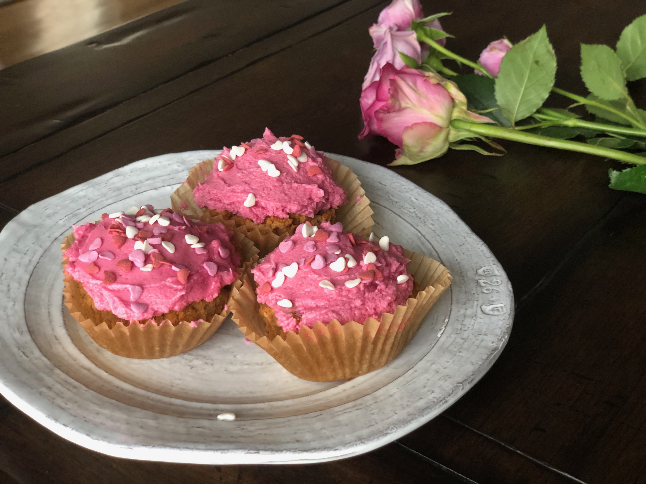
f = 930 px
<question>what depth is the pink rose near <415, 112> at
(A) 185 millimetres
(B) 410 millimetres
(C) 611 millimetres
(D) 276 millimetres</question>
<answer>B</answer>
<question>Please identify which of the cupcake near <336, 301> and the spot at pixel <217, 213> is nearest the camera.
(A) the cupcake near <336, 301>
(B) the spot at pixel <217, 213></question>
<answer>A</answer>
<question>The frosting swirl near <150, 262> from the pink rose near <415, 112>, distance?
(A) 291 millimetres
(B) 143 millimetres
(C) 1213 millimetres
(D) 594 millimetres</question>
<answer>B</answer>
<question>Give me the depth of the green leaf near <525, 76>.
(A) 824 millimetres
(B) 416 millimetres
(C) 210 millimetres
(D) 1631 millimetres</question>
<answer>B</answer>
